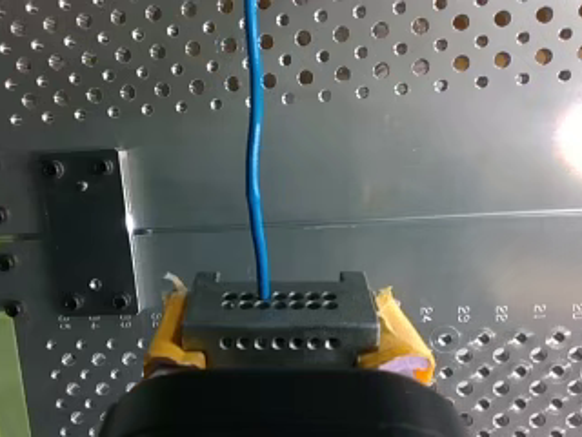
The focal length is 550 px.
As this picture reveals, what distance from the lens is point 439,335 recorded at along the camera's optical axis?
31.4 centimetres

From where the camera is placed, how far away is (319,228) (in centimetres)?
31.0

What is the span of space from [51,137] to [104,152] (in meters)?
0.035

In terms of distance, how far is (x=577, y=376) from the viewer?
31.0cm

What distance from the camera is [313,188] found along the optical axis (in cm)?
30.6

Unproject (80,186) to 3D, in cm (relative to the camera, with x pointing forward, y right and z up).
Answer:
(31.4, -12.2, 1.8)

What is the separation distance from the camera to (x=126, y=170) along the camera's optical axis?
315 mm

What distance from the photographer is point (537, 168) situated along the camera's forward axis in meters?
0.293

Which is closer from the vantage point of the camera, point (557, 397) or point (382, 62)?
point (382, 62)

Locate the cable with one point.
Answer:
(255, 155)

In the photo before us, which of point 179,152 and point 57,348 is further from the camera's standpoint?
point 57,348

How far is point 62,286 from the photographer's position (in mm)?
328

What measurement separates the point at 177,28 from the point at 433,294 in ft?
0.667

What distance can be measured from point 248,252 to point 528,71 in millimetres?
175

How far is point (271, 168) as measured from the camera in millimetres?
307

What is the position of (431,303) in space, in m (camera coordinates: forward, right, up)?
(0.311, 0.079, -0.048)

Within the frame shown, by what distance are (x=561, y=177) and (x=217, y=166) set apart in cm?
18.3

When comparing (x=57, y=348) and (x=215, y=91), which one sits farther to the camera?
(x=57, y=348)
